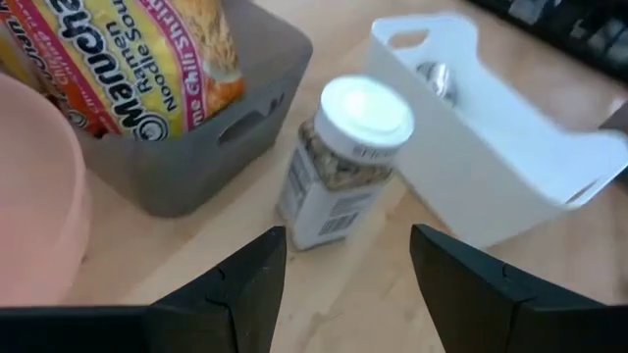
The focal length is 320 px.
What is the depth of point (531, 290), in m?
0.061
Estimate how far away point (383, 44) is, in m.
0.242
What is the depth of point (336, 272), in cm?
21.1
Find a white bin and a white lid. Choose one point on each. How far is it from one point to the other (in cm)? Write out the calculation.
White bin: at (491, 168), depth ≈ 20.4 cm
White lid: at (366, 106), depth ≈ 14.5 cm
Gap across the image ≈ 9.4 cm
Depth gap = 20.4 − 14.5 = 5.9 cm
Straight-line distance = √(gap across the image² + depth gap²) = √(9.4² + 5.9²) = 11.1 cm
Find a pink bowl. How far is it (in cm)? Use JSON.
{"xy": [28, 205], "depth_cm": 17.1}
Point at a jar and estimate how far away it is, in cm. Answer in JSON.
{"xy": [338, 168], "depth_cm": 15.0}
